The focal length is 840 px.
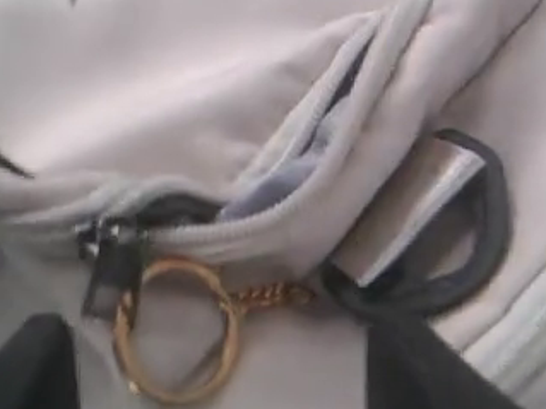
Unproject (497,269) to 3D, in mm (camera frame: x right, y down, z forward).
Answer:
(48, 14, 185)

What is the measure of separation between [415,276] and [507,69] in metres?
0.05

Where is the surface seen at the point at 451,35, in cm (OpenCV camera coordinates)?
(4.0, -3.8, 19.3)

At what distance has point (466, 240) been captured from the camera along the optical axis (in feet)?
0.63

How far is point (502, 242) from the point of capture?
7.28 inches

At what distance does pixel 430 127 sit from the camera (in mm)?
200

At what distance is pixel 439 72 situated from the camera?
193 mm

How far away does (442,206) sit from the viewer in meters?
0.18

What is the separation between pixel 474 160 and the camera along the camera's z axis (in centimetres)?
18.5

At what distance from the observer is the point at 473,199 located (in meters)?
0.19

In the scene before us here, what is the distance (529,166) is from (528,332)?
0.04 meters

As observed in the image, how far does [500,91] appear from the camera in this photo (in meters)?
0.20

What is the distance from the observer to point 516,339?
179 millimetres

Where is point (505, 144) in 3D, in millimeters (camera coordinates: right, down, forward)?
(52, -14, 195)
